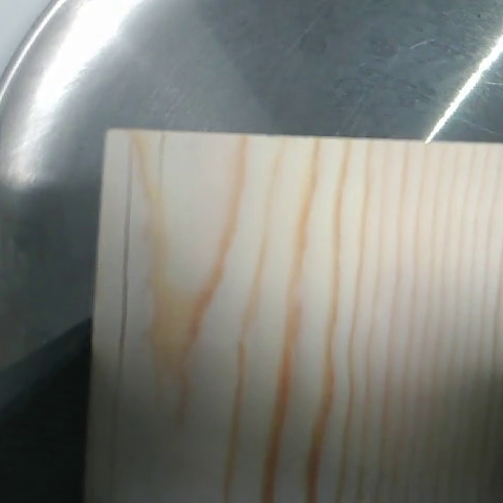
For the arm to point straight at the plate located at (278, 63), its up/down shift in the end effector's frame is 6.5 centimeters up.
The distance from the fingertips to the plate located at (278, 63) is 11.4 centimeters.
